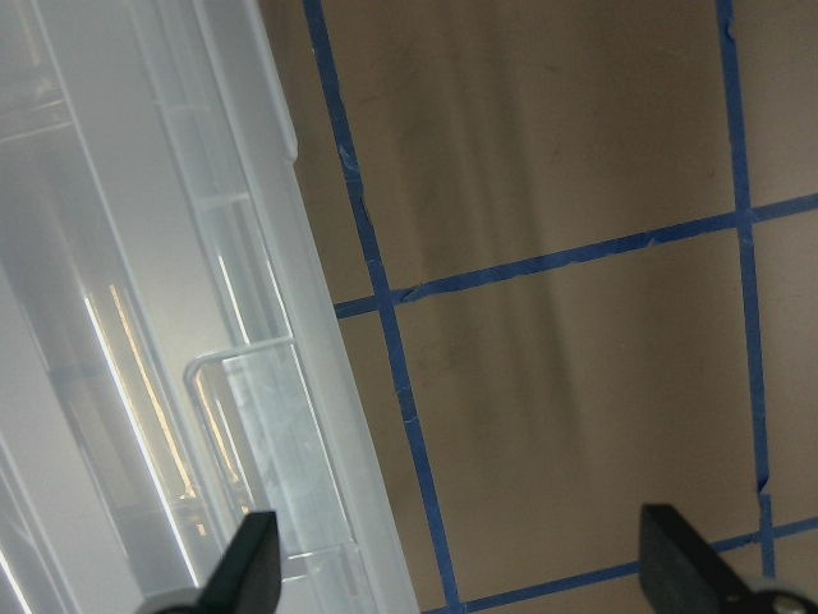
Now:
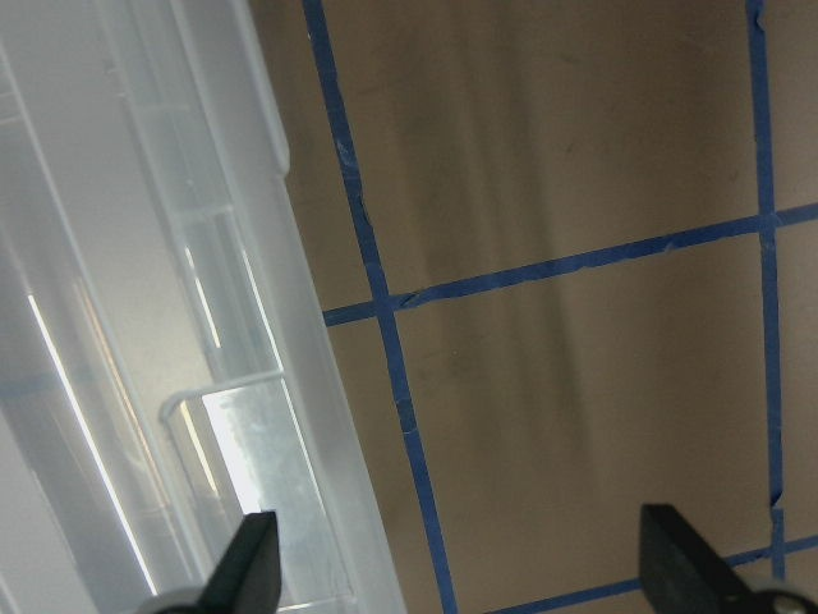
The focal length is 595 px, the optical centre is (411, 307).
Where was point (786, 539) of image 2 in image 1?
[774, 524]
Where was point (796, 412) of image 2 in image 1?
[779, 400]
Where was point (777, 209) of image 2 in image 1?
[753, 205]
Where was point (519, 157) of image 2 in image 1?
[509, 160]
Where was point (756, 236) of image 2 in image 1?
[734, 231]
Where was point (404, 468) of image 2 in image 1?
[405, 455]
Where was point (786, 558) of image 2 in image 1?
[775, 543]
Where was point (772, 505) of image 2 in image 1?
[759, 491]
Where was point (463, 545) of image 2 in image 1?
[462, 530]
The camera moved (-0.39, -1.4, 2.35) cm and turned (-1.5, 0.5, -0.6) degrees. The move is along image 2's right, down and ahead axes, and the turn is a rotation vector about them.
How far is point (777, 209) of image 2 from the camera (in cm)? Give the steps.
Match in image 1: (753, 205)
Lens distortion: small
With the camera's turn undone = (753, 205) rotated by (1.5, -0.5, 0.6) degrees = (749, 193)
Disparity in x = 749 - 777 = -28 px
Pixels from centre = 749 - 411 = 338 px
Depth = (focal length * move right - pixels from centre * move ahead) / disparity = (595 * (-0.39) - 338 * 2.35) / (-28) = (-232.05 - 794.3) / (-28) = -1026.35 / (-28) = 36.7 cm
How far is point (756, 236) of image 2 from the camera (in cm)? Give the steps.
Match in image 1: (734, 231)
Lens distortion: small
With the camera's turn undone = (734, 231) rotated by (1.5, -0.5, 0.6) degrees = (729, 219)
Disparity in x = 729 - 756 = -27 px
Pixels from centre = 729 - 411 = 318 px
Depth = (focal length * move right - pixels from centre * move ahead) / disparity = (595 * (-0.39) - 318 * 2.35) / (-27) = (-232.05 - 747.3) / (-27) = -979.35 / (-27) = 36.3 cm
